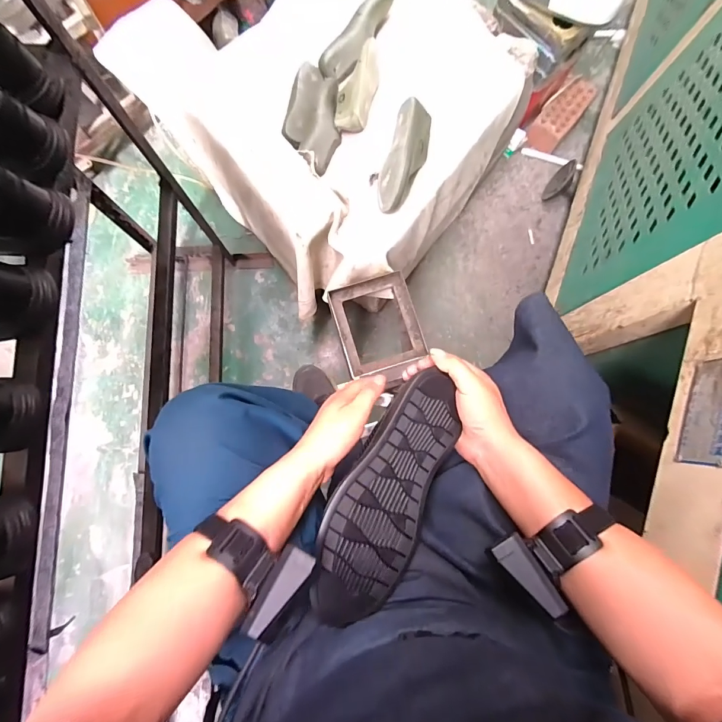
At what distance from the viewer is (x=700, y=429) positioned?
0.433 metres

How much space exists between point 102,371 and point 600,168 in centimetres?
154.2

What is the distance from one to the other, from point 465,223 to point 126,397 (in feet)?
3.942

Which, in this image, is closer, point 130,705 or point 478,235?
point 130,705

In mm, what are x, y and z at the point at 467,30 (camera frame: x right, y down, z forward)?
(279, -867, 982)

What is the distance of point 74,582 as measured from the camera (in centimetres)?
102.4

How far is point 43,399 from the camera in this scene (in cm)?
44.0

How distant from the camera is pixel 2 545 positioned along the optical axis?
1.214 feet

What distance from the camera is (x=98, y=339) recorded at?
1160mm

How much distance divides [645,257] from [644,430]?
1.071ft

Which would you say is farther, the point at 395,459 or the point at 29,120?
the point at 29,120

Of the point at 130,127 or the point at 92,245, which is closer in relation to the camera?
the point at 130,127

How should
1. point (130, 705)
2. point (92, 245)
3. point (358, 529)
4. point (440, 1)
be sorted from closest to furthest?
point (130, 705) → point (358, 529) → point (440, 1) → point (92, 245)

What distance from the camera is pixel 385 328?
1.170 m

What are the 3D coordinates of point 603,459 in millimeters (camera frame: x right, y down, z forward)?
(256, 104, 396)

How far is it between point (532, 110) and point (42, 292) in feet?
4.712

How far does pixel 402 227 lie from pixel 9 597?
861 mm

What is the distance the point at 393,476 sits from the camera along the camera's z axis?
38.2cm

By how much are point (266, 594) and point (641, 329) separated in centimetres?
68.7

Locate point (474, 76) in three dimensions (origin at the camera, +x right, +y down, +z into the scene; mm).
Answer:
(297, -745, 980)

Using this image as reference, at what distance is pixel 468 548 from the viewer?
40.6cm

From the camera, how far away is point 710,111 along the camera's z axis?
0.650m

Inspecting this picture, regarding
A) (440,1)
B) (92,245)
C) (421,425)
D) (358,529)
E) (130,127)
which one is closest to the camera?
(358,529)
